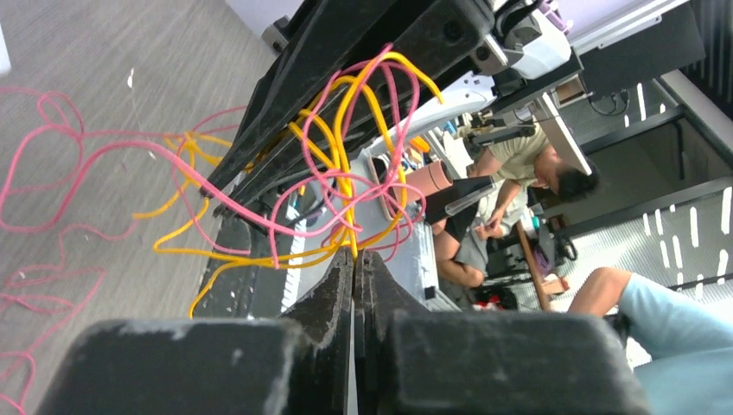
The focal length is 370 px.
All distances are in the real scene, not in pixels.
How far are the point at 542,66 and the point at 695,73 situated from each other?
4.767m

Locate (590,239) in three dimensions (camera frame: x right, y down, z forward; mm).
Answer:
(2414, 339, 3989)

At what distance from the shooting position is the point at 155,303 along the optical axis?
324 millimetres

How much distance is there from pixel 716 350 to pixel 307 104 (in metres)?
1.020

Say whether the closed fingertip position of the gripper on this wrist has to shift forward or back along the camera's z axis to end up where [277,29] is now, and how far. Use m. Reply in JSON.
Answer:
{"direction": "forward", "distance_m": 0.038}

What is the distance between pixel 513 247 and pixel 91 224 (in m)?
3.536

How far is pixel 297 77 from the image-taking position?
0.141 metres

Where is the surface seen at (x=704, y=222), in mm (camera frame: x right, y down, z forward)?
(3261, 137, 3569)

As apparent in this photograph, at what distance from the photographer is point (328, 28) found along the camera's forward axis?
5.41 inches

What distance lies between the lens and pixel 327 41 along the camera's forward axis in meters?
0.138

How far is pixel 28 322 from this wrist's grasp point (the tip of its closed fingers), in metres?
0.252

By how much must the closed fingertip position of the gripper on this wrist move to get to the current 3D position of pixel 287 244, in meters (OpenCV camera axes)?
(-0.102, 0.029, 0.350)

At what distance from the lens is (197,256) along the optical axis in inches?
14.88

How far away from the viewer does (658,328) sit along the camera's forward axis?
82.7cm

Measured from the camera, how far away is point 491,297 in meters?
3.957

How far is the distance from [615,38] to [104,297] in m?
1.004

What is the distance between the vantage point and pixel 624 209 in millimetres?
3912

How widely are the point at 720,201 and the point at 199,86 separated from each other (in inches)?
186.16

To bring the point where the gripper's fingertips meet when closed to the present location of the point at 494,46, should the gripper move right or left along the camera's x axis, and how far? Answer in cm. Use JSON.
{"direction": "right", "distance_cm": 5.6}

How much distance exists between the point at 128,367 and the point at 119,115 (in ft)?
1.355

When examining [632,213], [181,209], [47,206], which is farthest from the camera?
[632,213]

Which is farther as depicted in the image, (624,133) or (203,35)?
(624,133)

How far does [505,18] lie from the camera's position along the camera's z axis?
252 millimetres

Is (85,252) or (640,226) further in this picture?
(640,226)

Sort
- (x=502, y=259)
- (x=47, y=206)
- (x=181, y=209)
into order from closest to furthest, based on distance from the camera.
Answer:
(x=47, y=206)
(x=181, y=209)
(x=502, y=259)

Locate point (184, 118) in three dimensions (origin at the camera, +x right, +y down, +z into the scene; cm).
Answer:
(-21.1, -10.4, 43.2)
